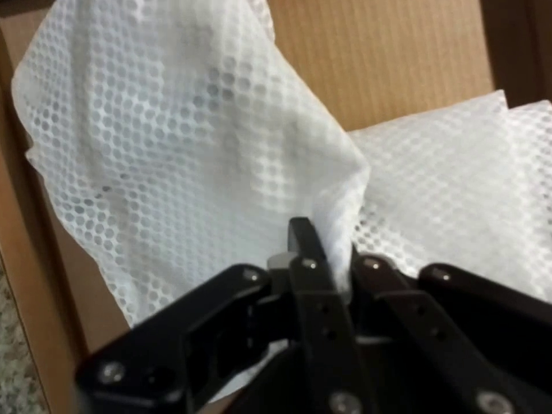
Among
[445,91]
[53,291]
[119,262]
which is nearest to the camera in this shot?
[119,262]

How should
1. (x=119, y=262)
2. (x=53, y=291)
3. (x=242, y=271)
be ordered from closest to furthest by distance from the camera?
1. (x=242, y=271)
2. (x=119, y=262)
3. (x=53, y=291)

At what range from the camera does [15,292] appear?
20.7cm

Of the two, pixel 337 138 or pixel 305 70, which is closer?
pixel 337 138

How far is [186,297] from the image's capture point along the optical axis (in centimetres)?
10.9

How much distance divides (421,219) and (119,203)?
0.472ft

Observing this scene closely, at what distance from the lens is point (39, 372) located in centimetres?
21.3

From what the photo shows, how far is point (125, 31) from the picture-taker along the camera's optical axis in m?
0.17

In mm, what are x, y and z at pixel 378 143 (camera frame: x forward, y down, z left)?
(220, -32, -52)

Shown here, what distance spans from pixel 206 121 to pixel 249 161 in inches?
0.98

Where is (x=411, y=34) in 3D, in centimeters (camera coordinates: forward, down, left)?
(25.6, -10.2, -8.0)

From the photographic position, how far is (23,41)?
22.6cm

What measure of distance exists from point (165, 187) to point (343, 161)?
80mm

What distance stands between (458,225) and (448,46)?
11.9 cm

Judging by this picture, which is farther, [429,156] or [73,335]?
[73,335]

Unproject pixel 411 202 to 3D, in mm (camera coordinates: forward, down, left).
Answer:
(208, -2, -65)

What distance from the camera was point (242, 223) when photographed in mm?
180

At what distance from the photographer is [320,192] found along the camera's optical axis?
16.9 cm

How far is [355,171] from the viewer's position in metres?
0.17

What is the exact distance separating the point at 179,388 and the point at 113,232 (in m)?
0.13

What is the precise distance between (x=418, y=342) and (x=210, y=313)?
0.155 feet

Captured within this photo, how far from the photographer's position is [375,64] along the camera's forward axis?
25.6 cm

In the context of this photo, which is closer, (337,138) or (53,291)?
(337,138)
